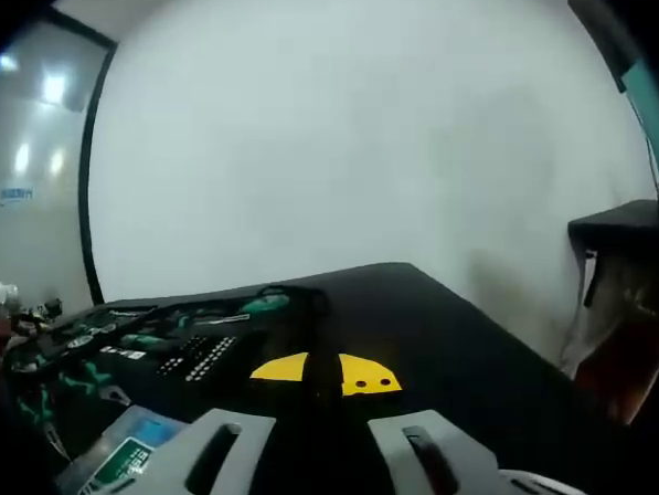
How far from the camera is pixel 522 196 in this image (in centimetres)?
50.7

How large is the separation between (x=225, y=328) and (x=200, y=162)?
1.738 ft

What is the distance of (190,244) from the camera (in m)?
0.596

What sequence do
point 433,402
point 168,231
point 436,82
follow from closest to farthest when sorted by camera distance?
point 433,402
point 436,82
point 168,231

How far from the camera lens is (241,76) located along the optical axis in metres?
0.521

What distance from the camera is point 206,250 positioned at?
59.4 cm

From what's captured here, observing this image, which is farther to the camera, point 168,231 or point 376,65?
point 168,231

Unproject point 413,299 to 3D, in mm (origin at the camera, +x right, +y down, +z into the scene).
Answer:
(101, 63, 263)

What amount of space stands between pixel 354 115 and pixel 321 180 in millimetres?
193

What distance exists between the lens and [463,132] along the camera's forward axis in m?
0.503

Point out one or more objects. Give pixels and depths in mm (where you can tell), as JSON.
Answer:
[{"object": "glossy panel", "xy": [25, 149]}, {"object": "dark vertical strip", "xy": [86, 182]}, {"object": "toolbox", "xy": [141, 348], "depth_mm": 180}, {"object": "black table", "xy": [439, 337], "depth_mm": 164}]

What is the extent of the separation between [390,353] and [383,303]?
0.114m

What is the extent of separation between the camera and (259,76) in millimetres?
519

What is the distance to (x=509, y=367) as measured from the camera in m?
0.103

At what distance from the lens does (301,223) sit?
56.8cm

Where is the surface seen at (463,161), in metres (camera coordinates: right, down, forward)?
(0.355, -0.227, 0.517)

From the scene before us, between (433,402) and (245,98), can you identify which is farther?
(245,98)

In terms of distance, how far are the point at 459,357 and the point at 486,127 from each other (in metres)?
0.659
